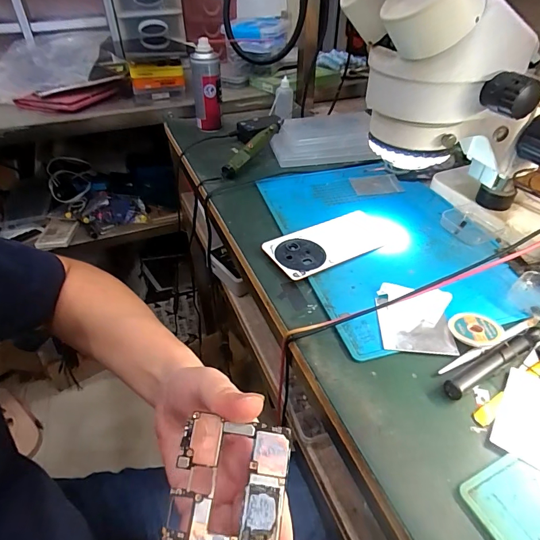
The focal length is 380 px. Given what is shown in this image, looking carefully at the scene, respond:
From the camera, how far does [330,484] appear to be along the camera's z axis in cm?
40.2

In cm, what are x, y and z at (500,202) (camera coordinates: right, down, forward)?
(29.9, -8.8, 48.8)

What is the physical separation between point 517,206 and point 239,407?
1.632ft

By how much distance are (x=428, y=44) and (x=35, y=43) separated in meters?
1.008

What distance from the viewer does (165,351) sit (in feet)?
1.041

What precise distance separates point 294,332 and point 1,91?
2.608 ft

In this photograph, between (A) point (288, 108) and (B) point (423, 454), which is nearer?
(B) point (423, 454)

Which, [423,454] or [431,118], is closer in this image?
[423,454]

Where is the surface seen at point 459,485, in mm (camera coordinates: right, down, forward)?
(132, 149, 261)

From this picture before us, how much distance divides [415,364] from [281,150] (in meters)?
0.429

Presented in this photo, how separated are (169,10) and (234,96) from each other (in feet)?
1.040

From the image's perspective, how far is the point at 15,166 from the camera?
0.990m

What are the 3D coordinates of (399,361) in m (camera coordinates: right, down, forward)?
(0.117, 0.083, 0.340)

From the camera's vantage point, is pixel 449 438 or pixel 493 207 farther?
pixel 493 207

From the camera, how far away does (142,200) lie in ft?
3.150

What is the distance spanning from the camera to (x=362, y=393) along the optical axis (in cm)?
31.4

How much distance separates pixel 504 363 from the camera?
1.073 ft

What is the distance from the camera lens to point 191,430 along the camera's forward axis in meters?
0.205

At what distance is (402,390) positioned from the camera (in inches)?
12.59

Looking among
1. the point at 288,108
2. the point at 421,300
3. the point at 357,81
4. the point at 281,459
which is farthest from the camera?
the point at 357,81

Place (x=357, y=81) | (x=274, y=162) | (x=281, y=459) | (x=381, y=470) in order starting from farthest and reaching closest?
(x=357, y=81) → (x=274, y=162) → (x=381, y=470) → (x=281, y=459)

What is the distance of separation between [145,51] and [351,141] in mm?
619

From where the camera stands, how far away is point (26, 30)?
91.4 cm
